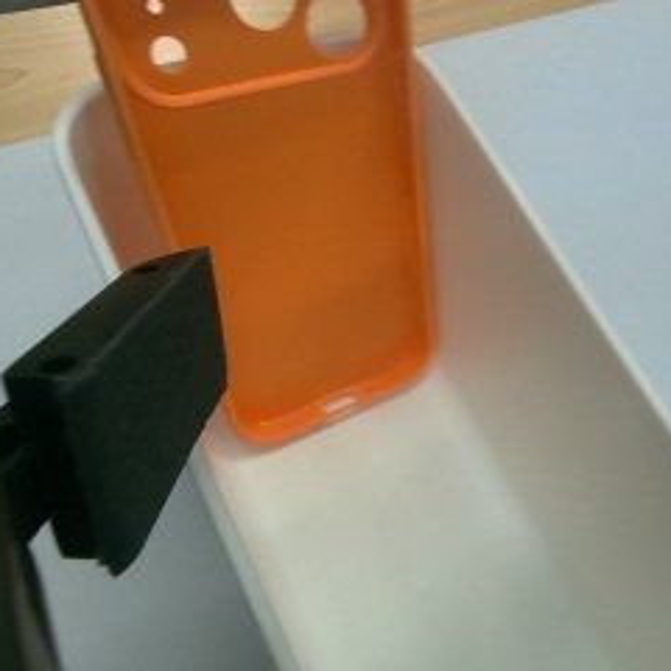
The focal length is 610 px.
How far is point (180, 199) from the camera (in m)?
0.152
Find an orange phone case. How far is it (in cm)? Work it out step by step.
Pixel: (286, 227)
Opposite edges: (159, 224), (423, 198)
Size in the image = √((423 - 159)² + (224 - 198)²) = 265 px
Real size ≈ 7.5 cm
Depth = focal length · real size / size in the image = 610 · 7.5 / 265 = 17.3 cm
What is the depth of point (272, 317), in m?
0.182
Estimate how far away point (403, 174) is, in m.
0.179
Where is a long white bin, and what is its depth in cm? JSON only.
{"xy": [563, 462], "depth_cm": 17.8}
